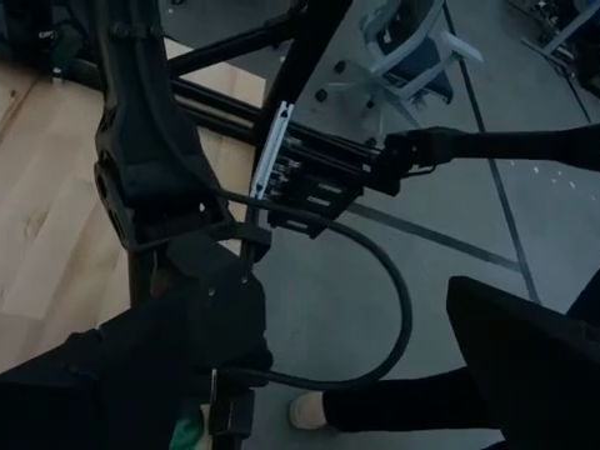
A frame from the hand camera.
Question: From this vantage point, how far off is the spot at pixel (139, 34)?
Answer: 27.0 cm

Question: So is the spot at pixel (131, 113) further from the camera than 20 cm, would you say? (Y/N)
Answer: Y

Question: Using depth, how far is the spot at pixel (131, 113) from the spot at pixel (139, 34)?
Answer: 5.2 cm

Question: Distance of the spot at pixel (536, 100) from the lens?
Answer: 376.4 cm

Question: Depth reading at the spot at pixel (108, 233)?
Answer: 50.1 cm

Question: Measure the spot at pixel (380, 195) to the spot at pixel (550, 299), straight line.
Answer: 113.7 cm

